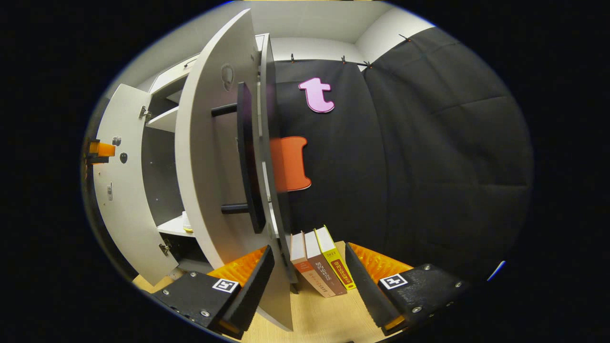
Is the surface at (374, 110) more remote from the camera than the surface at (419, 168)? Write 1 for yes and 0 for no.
1

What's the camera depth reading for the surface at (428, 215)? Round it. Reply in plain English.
By my estimate, the surface at (428, 215) is 24 inches from the camera.

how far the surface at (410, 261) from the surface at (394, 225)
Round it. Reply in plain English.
The actual distance between the surface at (410, 261) and the surface at (394, 225) is close to 13 inches.

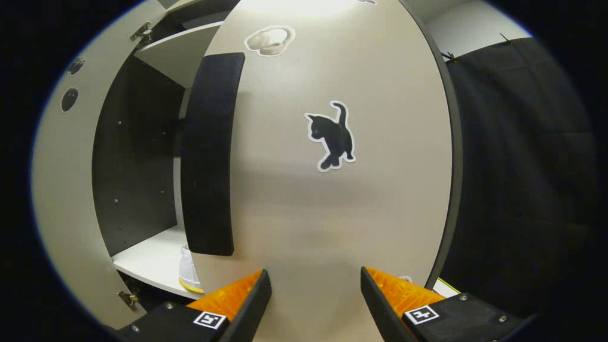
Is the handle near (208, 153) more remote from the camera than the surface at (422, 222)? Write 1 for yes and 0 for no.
0

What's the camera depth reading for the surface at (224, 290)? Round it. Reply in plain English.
By my estimate, the surface at (224, 290) is 4 inches from the camera.

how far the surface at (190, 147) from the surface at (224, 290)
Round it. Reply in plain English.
The actual distance between the surface at (190, 147) and the surface at (224, 290) is close to 4 inches.

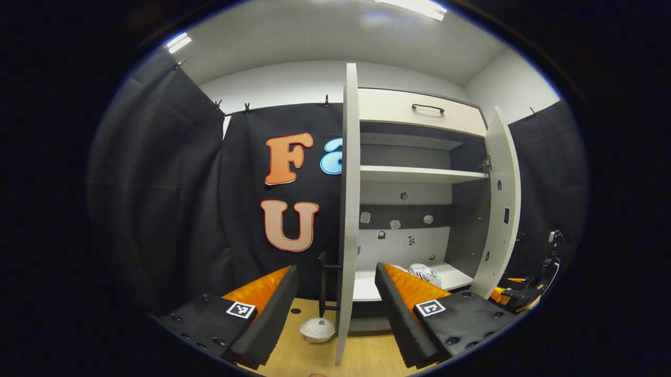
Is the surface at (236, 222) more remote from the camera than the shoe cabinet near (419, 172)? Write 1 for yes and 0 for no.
1

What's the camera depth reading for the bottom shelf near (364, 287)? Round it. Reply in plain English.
By my estimate, the bottom shelf near (364, 287) is 19 inches from the camera.

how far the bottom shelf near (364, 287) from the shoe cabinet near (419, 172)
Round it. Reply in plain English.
The actual distance between the bottom shelf near (364, 287) and the shoe cabinet near (419, 172) is close to 18 inches.

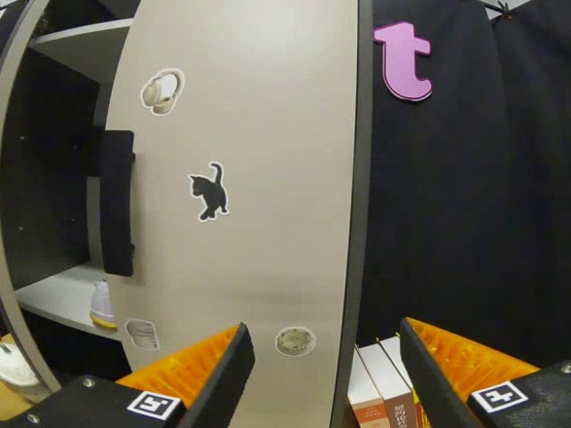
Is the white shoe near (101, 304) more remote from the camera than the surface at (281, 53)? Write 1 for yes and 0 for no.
1

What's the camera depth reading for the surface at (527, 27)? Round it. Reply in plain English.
By my estimate, the surface at (527, 27) is 27 inches from the camera.

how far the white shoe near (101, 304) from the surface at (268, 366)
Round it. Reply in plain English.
The actual distance between the white shoe near (101, 304) and the surface at (268, 366) is close to 9 inches.

